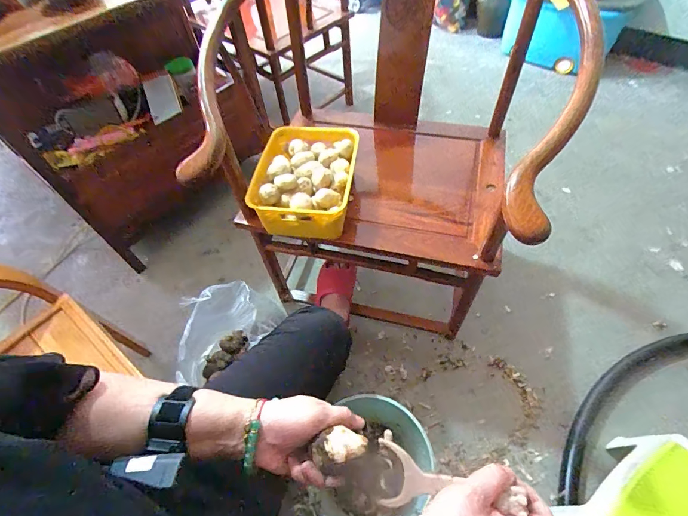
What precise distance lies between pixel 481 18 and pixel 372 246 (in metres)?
1.701

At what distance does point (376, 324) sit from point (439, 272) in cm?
30.8

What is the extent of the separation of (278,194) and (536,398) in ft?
2.648

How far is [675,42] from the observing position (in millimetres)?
1524

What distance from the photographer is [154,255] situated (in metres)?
1.261

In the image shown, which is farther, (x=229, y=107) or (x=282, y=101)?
(x=282, y=101)

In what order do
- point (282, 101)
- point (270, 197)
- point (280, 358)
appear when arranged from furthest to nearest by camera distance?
1. point (282, 101)
2. point (270, 197)
3. point (280, 358)

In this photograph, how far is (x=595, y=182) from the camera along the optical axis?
4.149 feet

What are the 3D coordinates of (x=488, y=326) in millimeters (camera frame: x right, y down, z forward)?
(413, 195, 998)

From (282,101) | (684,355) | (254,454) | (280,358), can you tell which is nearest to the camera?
(254,454)

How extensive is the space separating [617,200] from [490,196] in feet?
2.572

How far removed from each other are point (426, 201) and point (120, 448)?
2.238 feet

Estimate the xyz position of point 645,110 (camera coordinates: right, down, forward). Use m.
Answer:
(1.240, -0.606, 1.439)

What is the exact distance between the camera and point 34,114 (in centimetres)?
100.2

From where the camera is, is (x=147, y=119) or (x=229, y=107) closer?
(x=147, y=119)

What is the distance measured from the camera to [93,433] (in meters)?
0.326

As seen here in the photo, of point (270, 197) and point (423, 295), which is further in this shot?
point (423, 295)

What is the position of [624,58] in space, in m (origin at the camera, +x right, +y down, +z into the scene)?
(1.282, -0.914, 1.600)

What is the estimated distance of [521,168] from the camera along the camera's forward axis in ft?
1.628

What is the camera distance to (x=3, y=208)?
1.408 metres

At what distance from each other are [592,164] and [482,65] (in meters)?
0.788

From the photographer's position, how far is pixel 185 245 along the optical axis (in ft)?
4.162

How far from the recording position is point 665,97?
1521 millimetres
